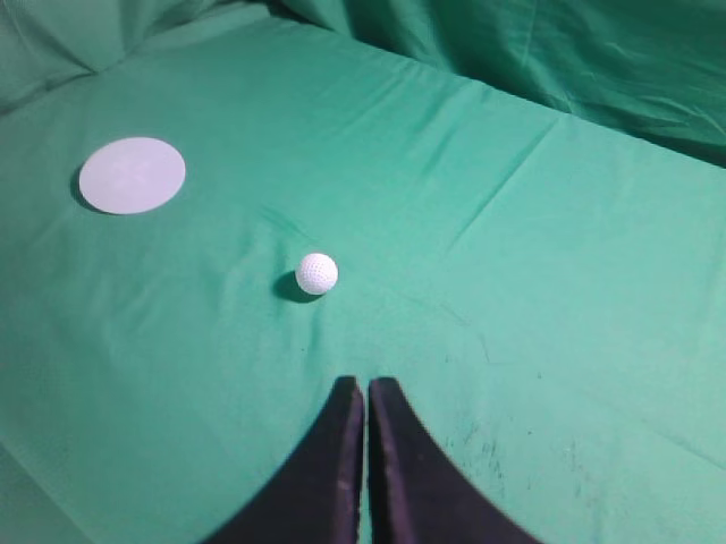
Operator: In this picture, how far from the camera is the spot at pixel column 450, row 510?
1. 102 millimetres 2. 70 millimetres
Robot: 2
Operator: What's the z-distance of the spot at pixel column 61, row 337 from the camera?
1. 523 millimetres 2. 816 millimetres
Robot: 1
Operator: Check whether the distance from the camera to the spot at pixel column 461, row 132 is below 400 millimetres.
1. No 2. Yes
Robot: 1
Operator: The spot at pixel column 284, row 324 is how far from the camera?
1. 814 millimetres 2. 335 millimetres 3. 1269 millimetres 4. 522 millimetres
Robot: 4
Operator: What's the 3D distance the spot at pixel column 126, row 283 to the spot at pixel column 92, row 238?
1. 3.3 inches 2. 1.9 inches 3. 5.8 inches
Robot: 1
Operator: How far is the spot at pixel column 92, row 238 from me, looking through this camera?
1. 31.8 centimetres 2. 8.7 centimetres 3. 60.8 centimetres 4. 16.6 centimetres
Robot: 3
